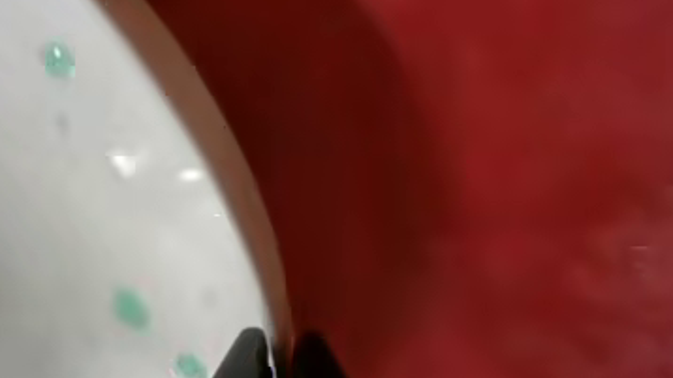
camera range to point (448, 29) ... 9.3 centimeters
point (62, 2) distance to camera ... 10.0 centimeters
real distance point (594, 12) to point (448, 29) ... 2.0 centimeters
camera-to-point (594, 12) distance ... 8.7 centimeters
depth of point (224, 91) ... 10.8 centimeters
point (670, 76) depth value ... 8.9 centimeters
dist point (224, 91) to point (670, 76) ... 7.0 centimeters
